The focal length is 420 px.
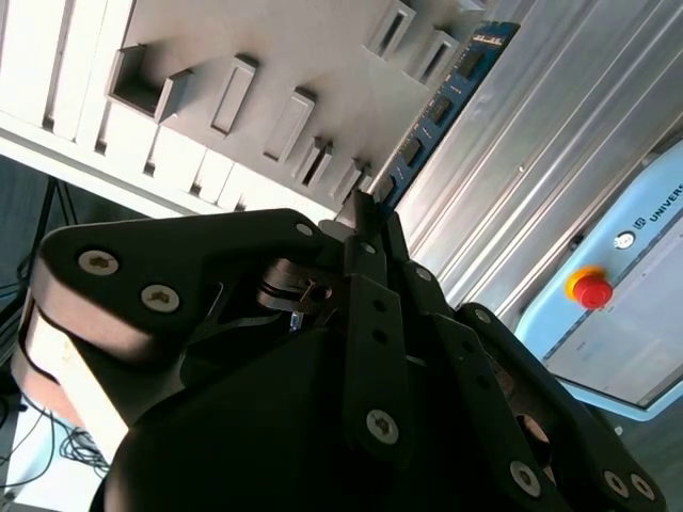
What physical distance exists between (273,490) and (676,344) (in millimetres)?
520

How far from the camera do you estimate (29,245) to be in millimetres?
1290

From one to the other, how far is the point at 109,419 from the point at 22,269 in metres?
1.562

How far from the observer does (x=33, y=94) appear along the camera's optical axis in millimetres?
317

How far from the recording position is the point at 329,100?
0.319 meters

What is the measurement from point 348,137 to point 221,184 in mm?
114

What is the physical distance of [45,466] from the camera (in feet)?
5.405

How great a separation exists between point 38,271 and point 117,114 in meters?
0.302

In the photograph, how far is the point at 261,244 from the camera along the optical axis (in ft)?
0.338

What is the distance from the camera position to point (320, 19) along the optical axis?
0.291 m

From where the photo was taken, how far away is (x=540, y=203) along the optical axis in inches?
14.70

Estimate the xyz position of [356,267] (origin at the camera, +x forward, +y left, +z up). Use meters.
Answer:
(0.113, -0.004, -0.004)

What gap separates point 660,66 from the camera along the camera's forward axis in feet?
1.043

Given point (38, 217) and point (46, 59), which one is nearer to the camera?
point (46, 59)

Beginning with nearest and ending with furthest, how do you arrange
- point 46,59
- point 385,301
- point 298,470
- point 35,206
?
point 298,470, point 385,301, point 46,59, point 35,206

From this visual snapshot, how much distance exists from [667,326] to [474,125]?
29.3 centimetres

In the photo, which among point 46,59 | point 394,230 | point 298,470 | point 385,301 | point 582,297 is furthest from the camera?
point 582,297

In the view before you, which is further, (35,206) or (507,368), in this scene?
(35,206)

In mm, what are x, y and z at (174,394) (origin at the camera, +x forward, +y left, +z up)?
(73, 29, -25)

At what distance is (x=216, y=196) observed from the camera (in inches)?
14.30

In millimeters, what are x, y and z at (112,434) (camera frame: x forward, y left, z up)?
(68, 37, -29)
